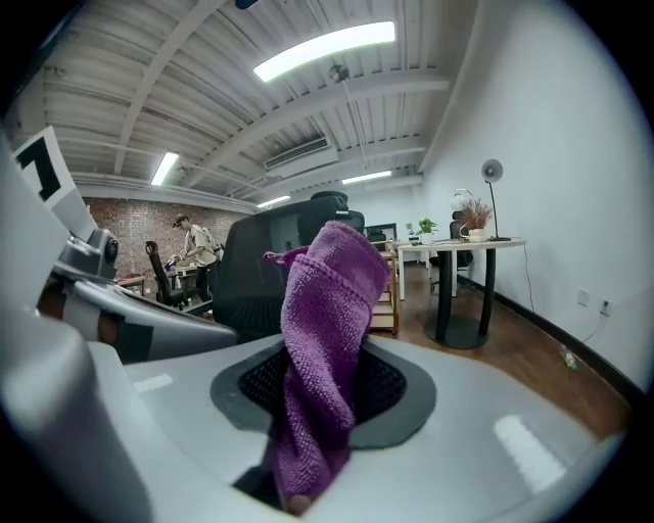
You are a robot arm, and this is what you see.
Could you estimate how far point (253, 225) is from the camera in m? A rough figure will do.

0.6

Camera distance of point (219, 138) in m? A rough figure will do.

2.0

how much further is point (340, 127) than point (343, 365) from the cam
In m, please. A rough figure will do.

2.2

